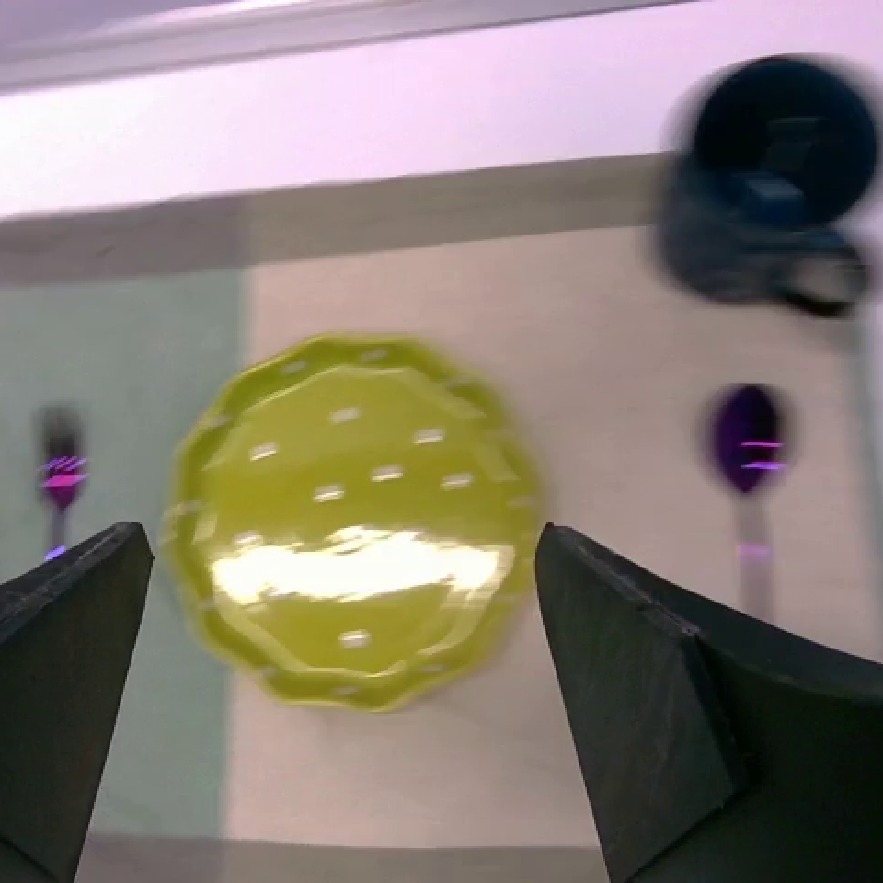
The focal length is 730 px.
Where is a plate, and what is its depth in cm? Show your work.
Position in the image: (354, 516)
Opposite edges: (184, 604), (517, 444)
Size in the image = √((517 − 184)² + (604 − 444)²) = 369 px
Actual size ≈ 18.8 cm
Depth = focal length × actual size / size in the image = 730 × 18.8 / 369 = 37.2 cm
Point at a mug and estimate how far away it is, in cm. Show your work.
Position in the image: (779, 157)
Opposite edges: (756, 301), (791, 57)
Size in the image = √((791 − 756)² + (301 − 57)²) = 246 px
Actual size ≈ 11.0 cm
Depth = focal length × actual size / size in the image = 730 × 11.0 / 246 = 32.6 cm
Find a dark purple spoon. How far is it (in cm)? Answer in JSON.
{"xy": [751, 422], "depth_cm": 35.5}
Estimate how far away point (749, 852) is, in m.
0.072
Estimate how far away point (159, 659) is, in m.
0.382
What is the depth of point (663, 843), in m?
0.090
